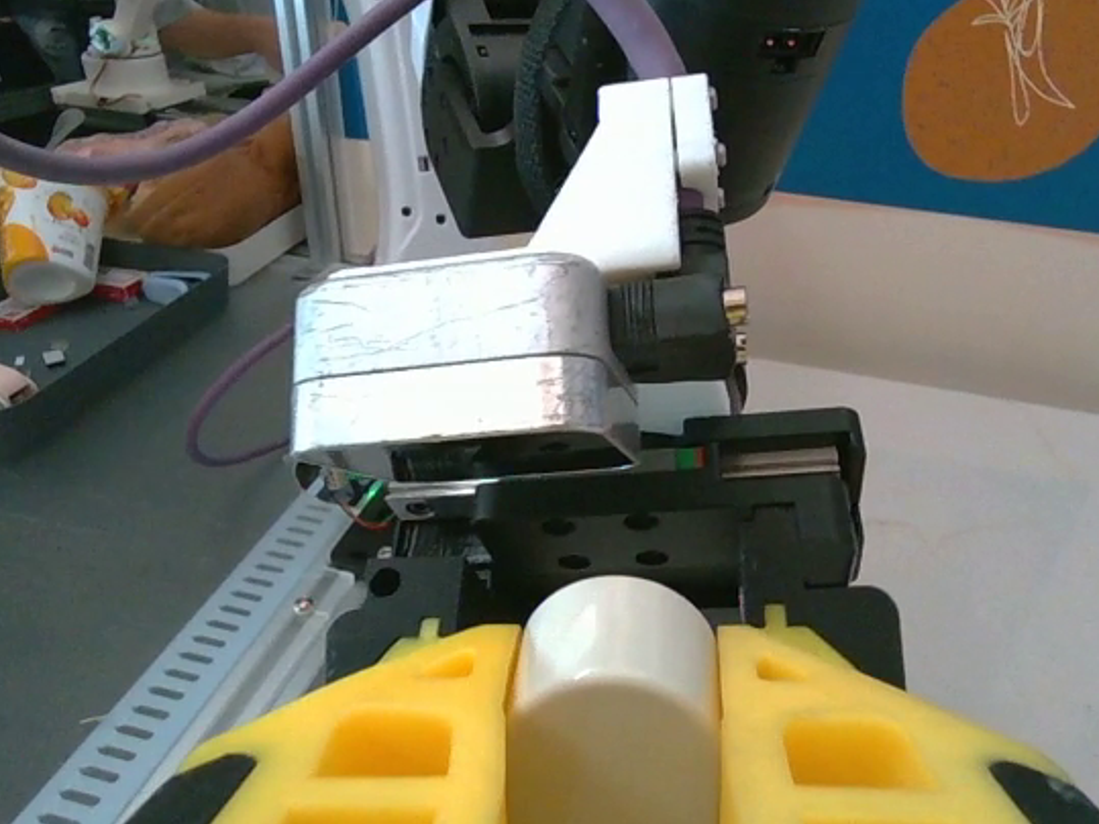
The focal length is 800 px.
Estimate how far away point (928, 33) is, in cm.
61.4
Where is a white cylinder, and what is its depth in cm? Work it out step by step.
Position in the image: (614, 721)
Edge pixels: (508, 725), (718, 725)
Apparent size = 718 - 508 = 210 px
Real size ≈ 1.9 cm
Distance from the camera = focal length * real size / apparent size = 800 * 1.9 / 210 = 7.2 cm
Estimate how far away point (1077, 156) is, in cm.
63.6
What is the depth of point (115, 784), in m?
0.339
